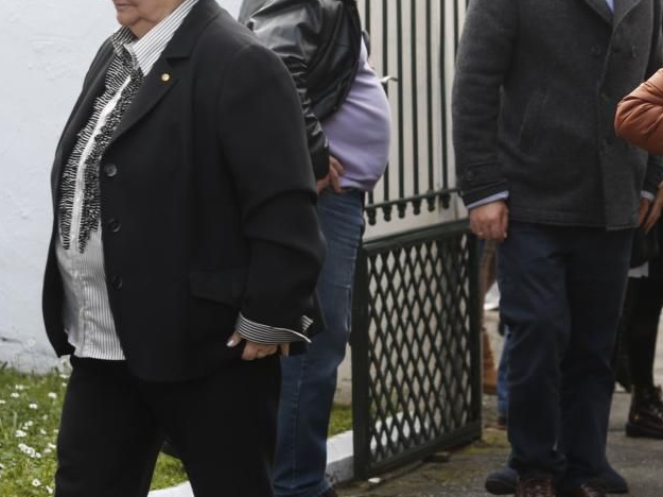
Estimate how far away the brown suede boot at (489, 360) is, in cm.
1319.3
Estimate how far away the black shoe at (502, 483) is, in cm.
983.5
